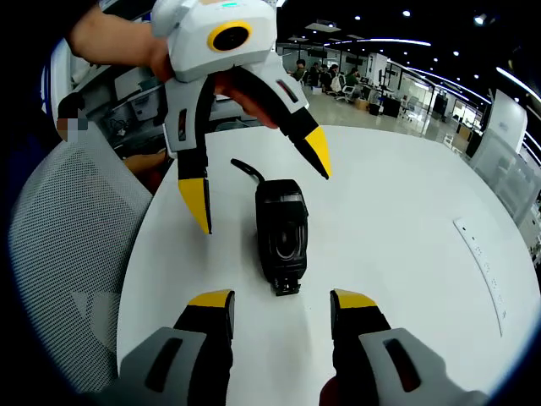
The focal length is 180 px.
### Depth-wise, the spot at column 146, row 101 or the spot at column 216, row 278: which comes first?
The closer one is the spot at column 216, row 278.

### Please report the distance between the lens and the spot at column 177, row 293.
Depth: 161mm.

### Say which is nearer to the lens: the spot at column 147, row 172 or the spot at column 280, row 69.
Pretty sure it's the spot at column 280, row 69.

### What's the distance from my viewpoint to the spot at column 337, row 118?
It's about 2921mm away.

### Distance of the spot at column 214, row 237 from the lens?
The spot at column 214, row 237 sits about 219mm away.

